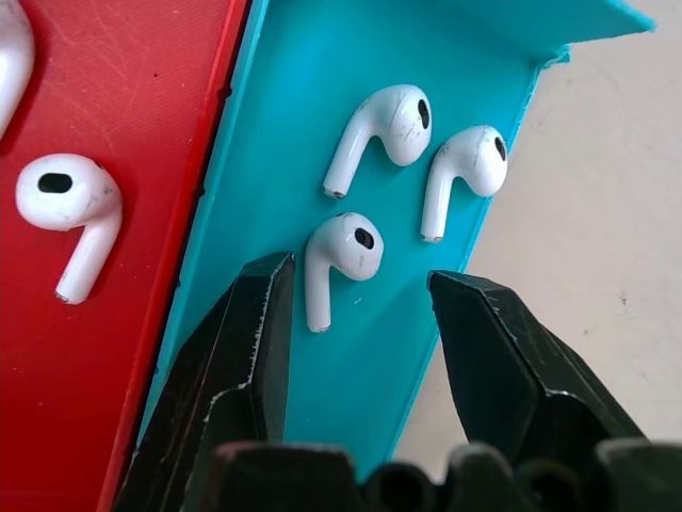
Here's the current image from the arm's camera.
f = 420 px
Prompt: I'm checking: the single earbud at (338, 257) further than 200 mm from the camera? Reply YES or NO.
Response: NO

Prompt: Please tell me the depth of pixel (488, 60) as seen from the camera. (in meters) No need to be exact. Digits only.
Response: 0.11

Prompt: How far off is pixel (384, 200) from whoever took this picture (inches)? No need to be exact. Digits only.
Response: 4

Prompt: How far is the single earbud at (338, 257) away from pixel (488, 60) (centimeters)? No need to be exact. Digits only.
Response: 7

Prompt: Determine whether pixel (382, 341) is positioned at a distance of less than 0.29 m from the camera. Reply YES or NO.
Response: YES

